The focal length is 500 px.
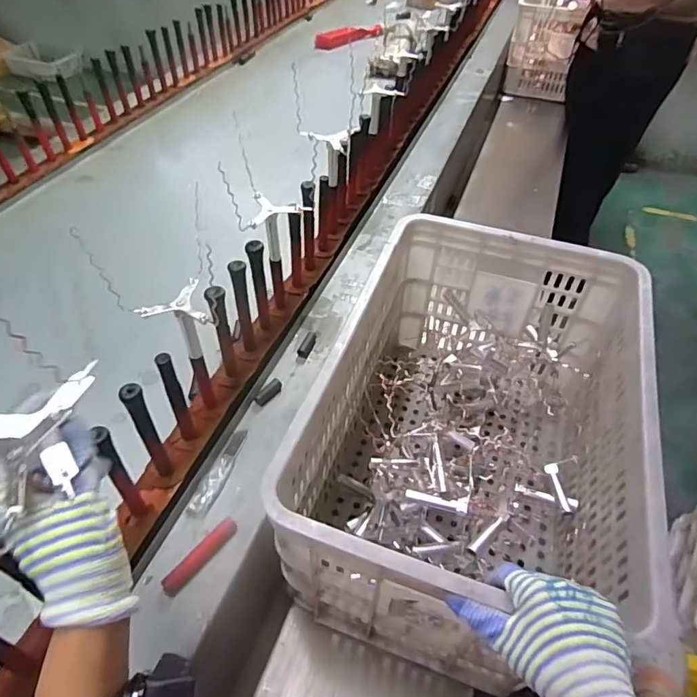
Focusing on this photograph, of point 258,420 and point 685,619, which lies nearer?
point 258,420

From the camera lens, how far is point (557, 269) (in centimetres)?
78.4

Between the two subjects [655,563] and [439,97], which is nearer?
[655,563]

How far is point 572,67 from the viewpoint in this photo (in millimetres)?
1755

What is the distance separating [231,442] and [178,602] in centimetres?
18.8

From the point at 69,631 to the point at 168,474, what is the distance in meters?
0.275

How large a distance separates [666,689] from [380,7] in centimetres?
255.3

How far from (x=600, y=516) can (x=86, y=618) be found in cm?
52.4

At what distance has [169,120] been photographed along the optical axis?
1331 millimetres

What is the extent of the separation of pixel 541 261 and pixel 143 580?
68.7 centimetres

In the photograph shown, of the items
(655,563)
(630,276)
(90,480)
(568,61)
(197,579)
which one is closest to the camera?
(90,480)

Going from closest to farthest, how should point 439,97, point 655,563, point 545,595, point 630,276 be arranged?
point 545,595, point 655,563, point 630,276, point 439,97

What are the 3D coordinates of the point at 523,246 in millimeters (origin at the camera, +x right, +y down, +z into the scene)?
(266, -155, 773)

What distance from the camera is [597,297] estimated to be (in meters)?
0.786

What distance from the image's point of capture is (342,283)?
0.865 metres

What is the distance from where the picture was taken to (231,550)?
1.773ft

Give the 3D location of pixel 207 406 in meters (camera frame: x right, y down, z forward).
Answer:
(-0.179, 0.073, 0.632)

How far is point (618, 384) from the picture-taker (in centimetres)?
65.2

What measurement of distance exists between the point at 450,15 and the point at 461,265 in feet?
3.123

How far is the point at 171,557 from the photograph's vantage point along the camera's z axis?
53.2 centimetres

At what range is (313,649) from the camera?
641 millimetres

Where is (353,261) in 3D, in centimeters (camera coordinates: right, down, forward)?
(0.8, -15.7, 91.2)

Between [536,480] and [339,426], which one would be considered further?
[536,480]
